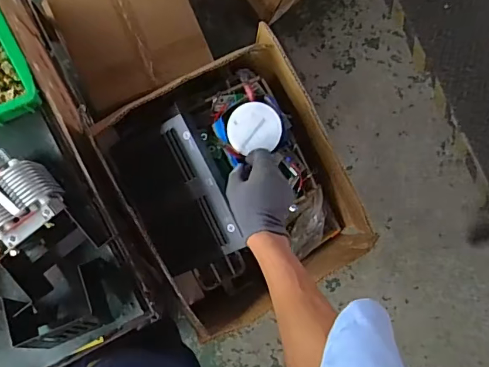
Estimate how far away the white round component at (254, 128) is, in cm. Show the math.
Endpoints: (226, 128), (282, 128)
Physical size ≈ 8.8 cm
Apparent size = 282 − 226 = 56 px
Focal length ≈ 440 px
Distance from the camera = focal length × physical size / apparent size = 440 × 8.8 / 56 = 69.1 cm
